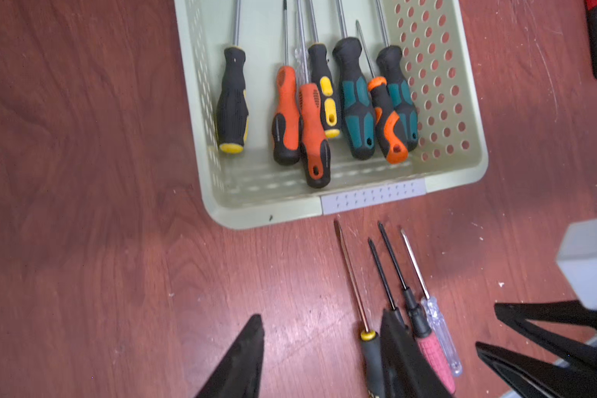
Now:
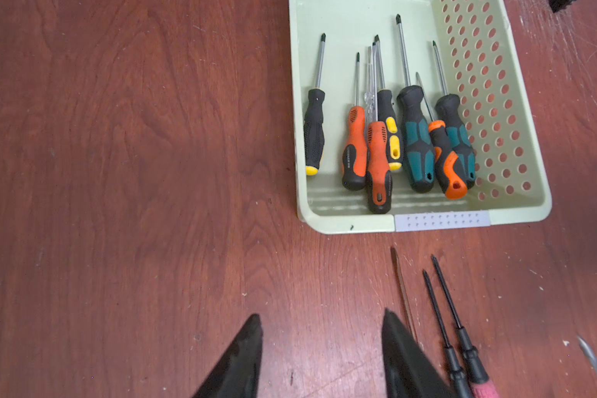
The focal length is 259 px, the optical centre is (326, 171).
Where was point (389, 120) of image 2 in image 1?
[323, 80]
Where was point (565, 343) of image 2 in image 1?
[500, 284]
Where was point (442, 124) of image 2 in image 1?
[383, 81]
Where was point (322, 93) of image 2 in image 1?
[241, 52]
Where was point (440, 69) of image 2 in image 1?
[381, 16]
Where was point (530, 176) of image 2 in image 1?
[469, 134]
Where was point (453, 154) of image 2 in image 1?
[393, 115]
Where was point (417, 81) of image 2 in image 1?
[356, 31]
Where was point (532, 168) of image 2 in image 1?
[471, 125]
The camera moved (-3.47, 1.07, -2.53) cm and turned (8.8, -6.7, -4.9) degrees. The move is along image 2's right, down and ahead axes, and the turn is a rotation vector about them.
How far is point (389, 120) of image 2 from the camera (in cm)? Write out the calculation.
Same point in image 1: (323, 80)
Lens distortion: small, but non-square pixels can throw off triangulation
Estimated depth ≈ 27.4 cm
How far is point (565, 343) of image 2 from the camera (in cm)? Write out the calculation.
Same point in image 1: (500, 284)
Lens distortion: small, but non-square pixels can throw off triangulation
Estimated depth ≈ 27.6 cm
